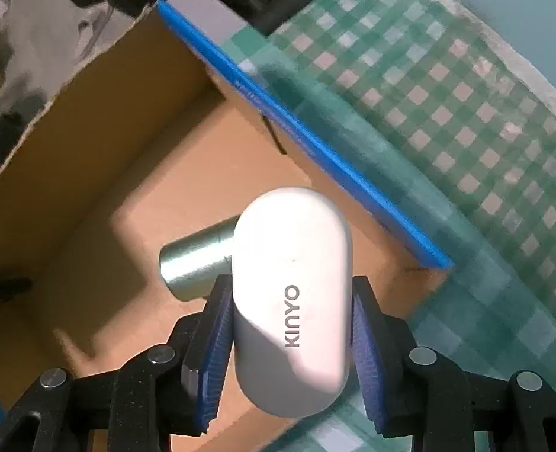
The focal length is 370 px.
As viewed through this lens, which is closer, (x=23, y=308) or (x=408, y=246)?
(x=408, y=246)

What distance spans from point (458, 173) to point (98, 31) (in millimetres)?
1395

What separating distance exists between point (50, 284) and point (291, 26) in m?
0.620

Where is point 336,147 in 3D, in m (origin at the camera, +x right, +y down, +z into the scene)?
(0.044, -0.059, 0.266)

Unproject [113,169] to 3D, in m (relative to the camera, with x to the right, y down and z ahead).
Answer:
(-0.138, -0.045, 0.281)

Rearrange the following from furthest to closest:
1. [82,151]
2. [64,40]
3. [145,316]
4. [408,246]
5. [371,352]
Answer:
[64,40] → [145,316] → [82,151] → [408,246] → [371,352]

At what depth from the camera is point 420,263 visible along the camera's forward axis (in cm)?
17.5

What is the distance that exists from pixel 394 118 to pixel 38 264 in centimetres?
58.8

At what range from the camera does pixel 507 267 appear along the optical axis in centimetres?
23.4

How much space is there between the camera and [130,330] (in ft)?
0.899

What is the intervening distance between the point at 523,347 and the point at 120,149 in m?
0.353

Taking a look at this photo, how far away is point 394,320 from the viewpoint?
0.091m

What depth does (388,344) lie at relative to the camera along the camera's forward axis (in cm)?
8.1

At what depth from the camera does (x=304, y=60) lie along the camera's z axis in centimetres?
64.3

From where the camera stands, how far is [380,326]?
0.290ft

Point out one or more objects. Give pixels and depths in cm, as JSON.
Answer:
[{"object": "open cardboard box", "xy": [116, 191], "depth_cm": 29.2}, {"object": "silver tin", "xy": [193, 261], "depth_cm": 23.0}, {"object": "green checked tablecloth", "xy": [514, 143], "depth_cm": 54.7}, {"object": "white oval KINYO case", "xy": [292, 304], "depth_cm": 9.8}]

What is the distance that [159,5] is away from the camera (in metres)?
0.188

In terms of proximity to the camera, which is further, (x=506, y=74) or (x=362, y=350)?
(x=506, y=74)
